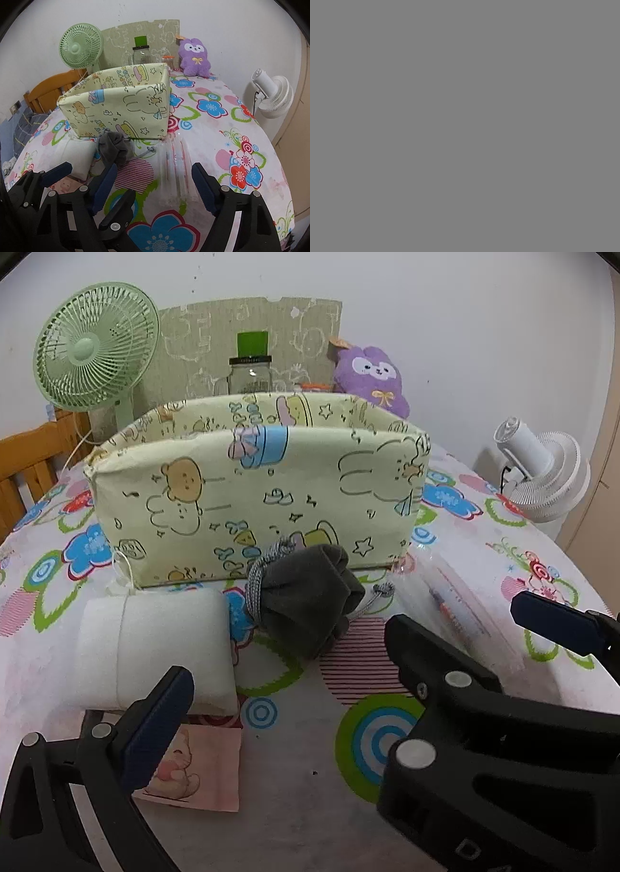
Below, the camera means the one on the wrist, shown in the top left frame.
Q1. I want to know how far the white folded cloth @ (x=75, y=157) is from the purple plush toy @ (x=194, y=58).
(A) 194.0 centimeters
(B) 100.4 centimeters
(C) 26.9 centimeters
(D) 52.0 centimeters
A1. (D) 52.0 centimeters

Q2. Which one is less deep in the scene, the white folded cloth @ (x=75, y=157) or the purple plush toy @ (x=194, y=58)?
(A) the white folded cloth
(B) the purple plush toy
A2. (A) the white folded cloth

Q3. Report the depth value at point (x=120, y=167).
(A) 10.2 centimeters
(B) 6.2 centimeters
(C) 16.9 centimeters
A3. (C) 16.9 centimeters

Q4. The grey drawstring pouch @ (x=114, y=149) nearer to the lens than point (x=116, y=44)?
(A) Yes
(B) No
A4. (A) Yes

Q5. please estimate depth for point (x=150, y=215)
(A) 4.1 centimeters
(B) 19.7 centimeters
(C) 6.9 centimeters
(D) 11.7 centimeters
A5. (D) 11.7 centimeters

Q6. If I'm looking through this camera, how far away is point (x=86, y=66)?
(A) 39.9 centimeters
(B) 19.9 centimeters
A6. (A) 39.9 centimeters

Q7. Determine the additional camera distance of point (x=185, y=124) over point (x=121, y=127).
(A) 18.3 centimeters
(B) 3.9 centimeters
(C) 8.4 centimeters
A7. (B) 3.9 centimeters

Q8. What is the distance between the camera and point (x=246, y=159)?
(A) 15.2 centimeters
(B) 28.1 centimeters
(C) 8.2 centimeters
(D) 4.5 centimeters
A8. (A) 15.2 centimeters

